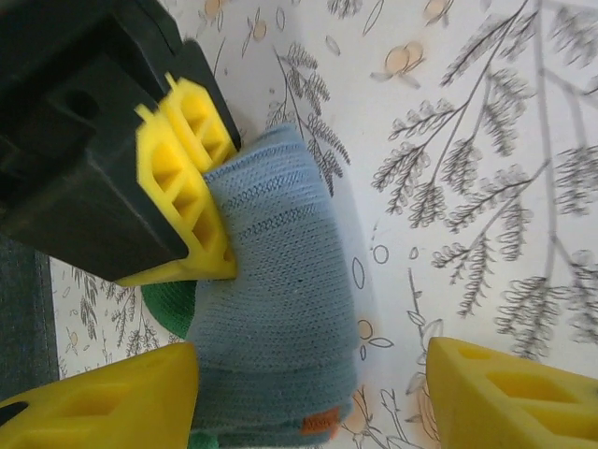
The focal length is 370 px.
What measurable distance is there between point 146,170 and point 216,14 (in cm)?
14.2

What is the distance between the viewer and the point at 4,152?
3.27 inches

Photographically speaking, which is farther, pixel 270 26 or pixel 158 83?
pixel 270 26

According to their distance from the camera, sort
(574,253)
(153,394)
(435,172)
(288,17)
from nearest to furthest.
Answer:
(153,394)
(574,253)
(435,172)
(288,17)

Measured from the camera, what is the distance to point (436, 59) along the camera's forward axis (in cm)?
12.2

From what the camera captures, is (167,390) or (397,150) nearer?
(167,390)

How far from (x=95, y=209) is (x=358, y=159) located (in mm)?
89

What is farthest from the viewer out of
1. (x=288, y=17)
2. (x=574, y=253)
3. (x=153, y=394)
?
(x=288, y=17)

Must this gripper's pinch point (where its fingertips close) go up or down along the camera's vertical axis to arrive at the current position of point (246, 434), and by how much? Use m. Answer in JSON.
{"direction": "down", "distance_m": 0.025}

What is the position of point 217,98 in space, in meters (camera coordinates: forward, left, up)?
(0.114, 0.027, 0.040)

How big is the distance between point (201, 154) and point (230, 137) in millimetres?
21

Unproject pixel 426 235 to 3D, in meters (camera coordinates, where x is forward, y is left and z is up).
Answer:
(0.121, -0.041, -0.003)

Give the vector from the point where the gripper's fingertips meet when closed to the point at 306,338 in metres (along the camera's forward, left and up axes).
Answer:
(0.012, 0.000, 0.002)

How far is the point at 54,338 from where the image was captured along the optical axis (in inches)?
10.70

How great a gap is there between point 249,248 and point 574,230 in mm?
92

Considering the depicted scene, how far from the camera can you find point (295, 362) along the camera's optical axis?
10.3cm

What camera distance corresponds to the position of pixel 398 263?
126mm

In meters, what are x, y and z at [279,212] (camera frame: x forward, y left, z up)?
(0.112, 0.007, 0.004)

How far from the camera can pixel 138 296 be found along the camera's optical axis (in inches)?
8.46

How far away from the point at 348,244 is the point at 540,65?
0.267 ft

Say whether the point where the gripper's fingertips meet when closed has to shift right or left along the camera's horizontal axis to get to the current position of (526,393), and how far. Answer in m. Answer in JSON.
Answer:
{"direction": "right", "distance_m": 0.043}

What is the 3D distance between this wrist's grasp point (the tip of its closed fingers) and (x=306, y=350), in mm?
11

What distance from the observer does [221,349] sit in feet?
0.344

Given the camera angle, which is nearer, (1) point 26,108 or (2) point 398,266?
(1) point 26,108

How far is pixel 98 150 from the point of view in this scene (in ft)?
0.243

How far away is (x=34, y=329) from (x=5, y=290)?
0.113 ft

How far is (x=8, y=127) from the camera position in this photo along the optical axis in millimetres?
75
